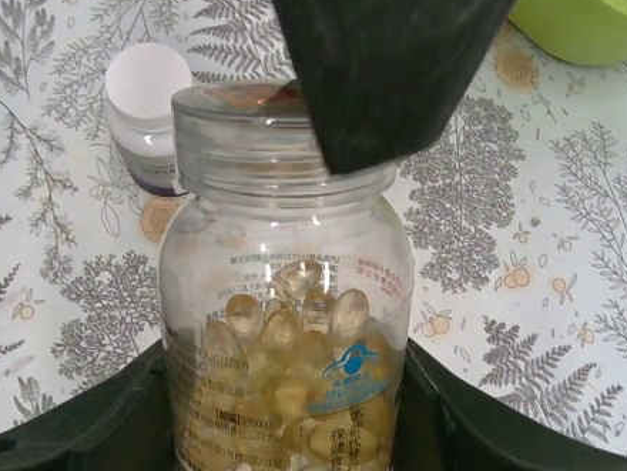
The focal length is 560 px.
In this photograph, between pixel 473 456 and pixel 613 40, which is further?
pixel 613 40

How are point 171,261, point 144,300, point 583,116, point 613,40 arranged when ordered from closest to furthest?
1. point 171,261
2. point 144,300
3. point 613,40
4. point 583,116

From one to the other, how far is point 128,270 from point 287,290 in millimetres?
244

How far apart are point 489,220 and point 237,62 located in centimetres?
18.5

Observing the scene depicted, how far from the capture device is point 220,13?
36.8 centimetres

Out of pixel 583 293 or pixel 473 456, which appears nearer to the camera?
pixel 473 456

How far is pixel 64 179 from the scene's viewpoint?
1.059ft

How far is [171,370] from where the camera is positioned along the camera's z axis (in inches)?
4.18

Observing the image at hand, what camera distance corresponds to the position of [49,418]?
0.280 ft

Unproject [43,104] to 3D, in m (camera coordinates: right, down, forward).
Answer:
(-0.162, -0.078, 0.335)

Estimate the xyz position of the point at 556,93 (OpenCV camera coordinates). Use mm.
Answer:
(160, -93, 380)

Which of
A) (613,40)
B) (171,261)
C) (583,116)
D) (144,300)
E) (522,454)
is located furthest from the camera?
(583,116)

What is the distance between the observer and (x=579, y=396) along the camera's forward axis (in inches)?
12.68

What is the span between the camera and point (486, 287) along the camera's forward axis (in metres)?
0.335

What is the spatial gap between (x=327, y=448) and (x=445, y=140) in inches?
11.41

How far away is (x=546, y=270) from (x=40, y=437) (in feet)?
1.054

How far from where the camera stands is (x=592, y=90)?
0.384m

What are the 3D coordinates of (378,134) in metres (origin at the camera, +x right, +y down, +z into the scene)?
(0.007, -0.011, 0.061)

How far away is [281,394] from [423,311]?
243 millimetres

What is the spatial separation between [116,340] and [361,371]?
23.6 cm

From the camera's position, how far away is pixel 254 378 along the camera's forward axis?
9.3cm

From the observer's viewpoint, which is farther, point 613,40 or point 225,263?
point 613,40

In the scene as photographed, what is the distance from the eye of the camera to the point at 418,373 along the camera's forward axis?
11.0cm
